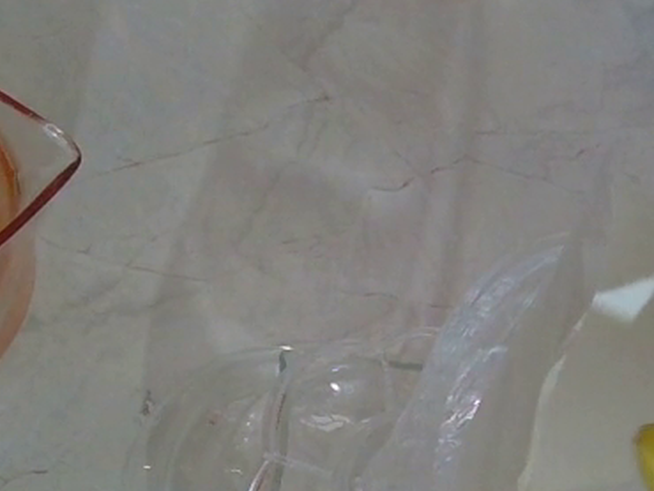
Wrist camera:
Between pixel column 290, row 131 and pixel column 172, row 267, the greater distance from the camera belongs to pixel column 290, row 131.
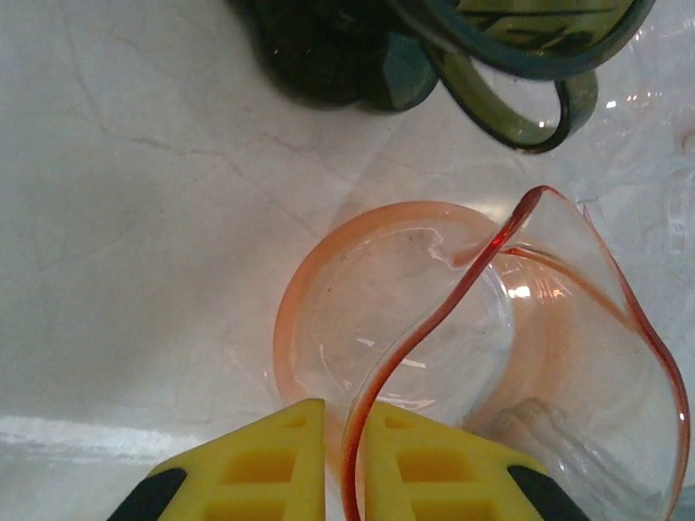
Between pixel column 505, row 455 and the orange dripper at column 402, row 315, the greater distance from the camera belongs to the orange dripper at column 402, row 315.
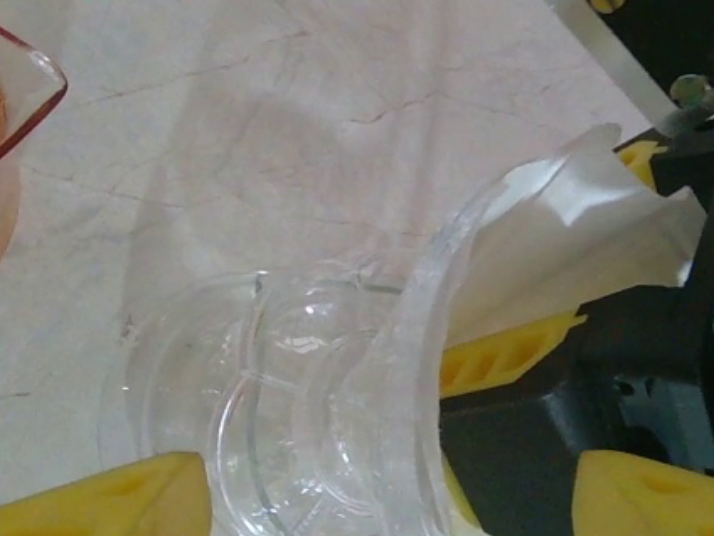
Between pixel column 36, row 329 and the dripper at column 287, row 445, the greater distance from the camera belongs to the dripper at column 287, row 445.
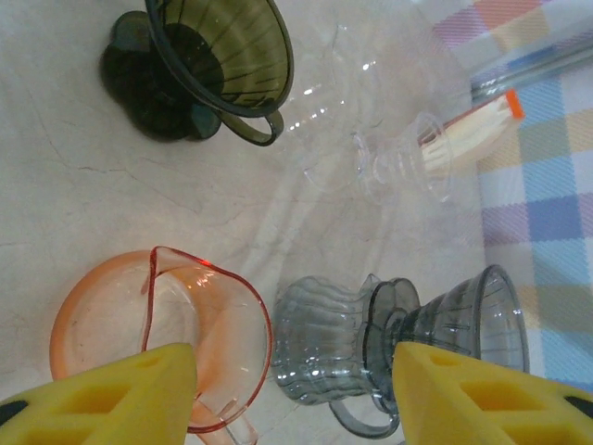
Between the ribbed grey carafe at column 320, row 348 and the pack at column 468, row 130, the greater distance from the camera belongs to the pack.
